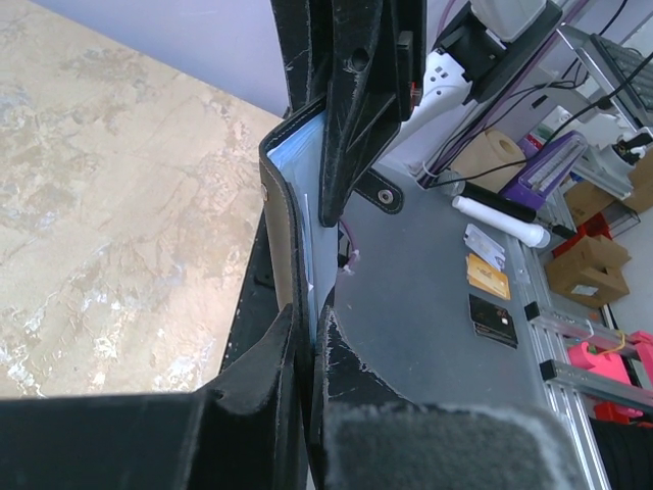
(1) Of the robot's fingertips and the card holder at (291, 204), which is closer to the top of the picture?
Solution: The card holder at (291, 204)
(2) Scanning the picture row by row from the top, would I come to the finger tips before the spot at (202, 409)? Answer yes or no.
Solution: Yes
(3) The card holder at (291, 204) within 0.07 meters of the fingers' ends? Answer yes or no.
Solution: Yes
